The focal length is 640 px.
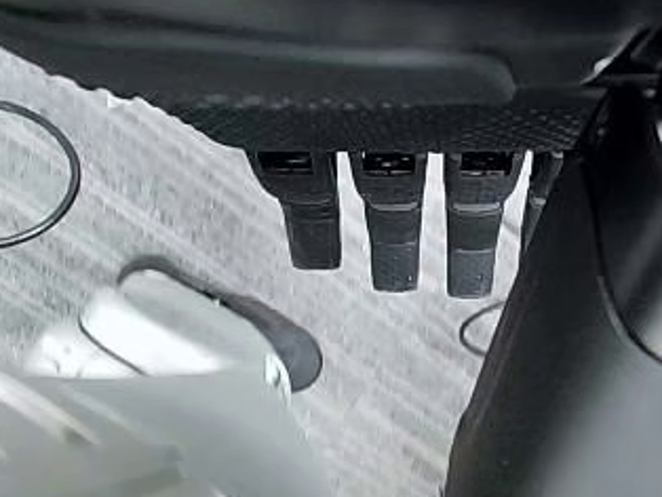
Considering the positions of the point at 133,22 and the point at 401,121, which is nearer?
the point at 133,22

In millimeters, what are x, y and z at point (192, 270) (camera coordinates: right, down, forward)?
(-123, 21, 618)

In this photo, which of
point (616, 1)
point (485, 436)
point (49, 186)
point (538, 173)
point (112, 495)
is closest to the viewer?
point (616, 1)

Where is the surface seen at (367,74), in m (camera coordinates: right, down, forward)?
(0.004, -0.017, 0.064)

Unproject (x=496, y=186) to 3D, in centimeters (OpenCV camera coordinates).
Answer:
(3.6, -1.4, 13.7)

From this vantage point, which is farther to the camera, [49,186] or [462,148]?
[49,186]

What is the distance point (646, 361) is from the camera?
0.202 feet

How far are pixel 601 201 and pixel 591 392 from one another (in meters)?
0.022

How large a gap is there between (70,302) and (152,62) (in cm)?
58.7

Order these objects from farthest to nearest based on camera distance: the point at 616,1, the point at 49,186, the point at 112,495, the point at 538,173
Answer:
the point at 49,186 > the point at 112,495 > the point at 538,173 > the point at 616,1

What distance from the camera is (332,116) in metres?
0.094

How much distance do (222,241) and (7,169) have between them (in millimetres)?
181

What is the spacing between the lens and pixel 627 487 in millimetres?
69

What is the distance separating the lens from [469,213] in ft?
0.530

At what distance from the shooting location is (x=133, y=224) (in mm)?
609

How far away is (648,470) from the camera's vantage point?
0.219 feet

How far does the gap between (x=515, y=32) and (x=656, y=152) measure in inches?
0.76

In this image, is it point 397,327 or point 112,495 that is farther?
point 397,327

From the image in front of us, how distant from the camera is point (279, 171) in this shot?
0.446 feet

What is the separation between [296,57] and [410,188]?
3.57 inches

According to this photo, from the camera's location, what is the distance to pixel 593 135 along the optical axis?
0.071 meters

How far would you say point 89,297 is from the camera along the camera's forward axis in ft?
2.012
